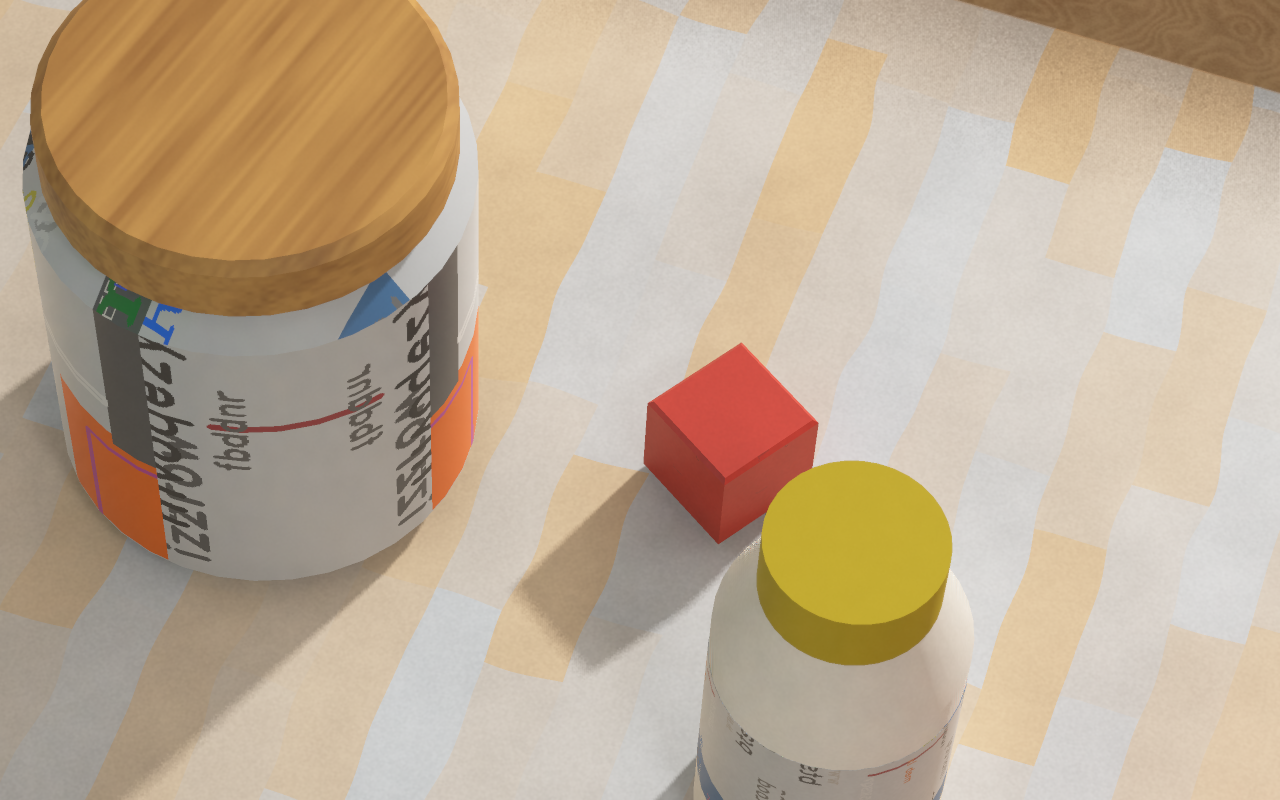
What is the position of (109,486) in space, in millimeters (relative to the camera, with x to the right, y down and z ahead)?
(-94, 15, 669)

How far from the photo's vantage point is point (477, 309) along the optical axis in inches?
26.26

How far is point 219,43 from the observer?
24.59 inches

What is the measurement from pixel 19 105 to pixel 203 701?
0.140 metres

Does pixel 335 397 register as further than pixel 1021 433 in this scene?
No

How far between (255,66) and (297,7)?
0.014 meters

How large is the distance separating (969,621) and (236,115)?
146 millimetres

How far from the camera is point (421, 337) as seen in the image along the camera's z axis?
634mm

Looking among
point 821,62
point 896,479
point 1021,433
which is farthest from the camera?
point 821,62

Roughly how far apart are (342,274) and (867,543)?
3.79 inches

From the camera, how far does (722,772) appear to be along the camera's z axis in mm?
628

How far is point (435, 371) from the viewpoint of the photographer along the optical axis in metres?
0.648

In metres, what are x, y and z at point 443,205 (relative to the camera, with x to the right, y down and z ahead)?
(-0.033, -0.032, 0.623)

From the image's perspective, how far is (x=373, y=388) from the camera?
0.635 metres

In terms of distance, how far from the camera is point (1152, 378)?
2.341ft

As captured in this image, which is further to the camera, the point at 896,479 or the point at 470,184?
the point at 470,184

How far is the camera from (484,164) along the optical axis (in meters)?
0.736
